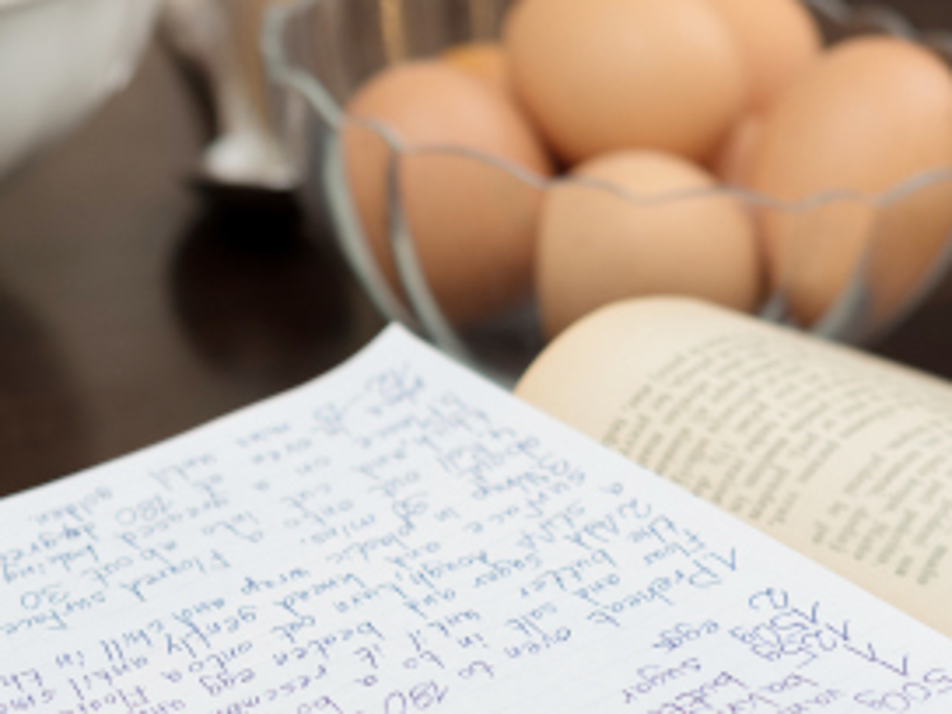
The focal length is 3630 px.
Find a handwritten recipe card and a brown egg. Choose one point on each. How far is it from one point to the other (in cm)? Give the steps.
Handwritten recipe card: pixel (393, 698), depth: about 55.4 cm
Brown egg: pixel (862, 162), depth: about 71.8 cm
Difference in the image plane: about 15.4 cm
Depth difference = 71.8 - 55.4 = 16.4 cm
Distance = sqrt(difference in the image plane^2 + depth difference^2) = sqrt(15.4^2 + 16.4^2) = 22.5 cm
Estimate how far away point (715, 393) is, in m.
0.630
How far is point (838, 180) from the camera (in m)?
0.720
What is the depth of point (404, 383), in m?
0.637
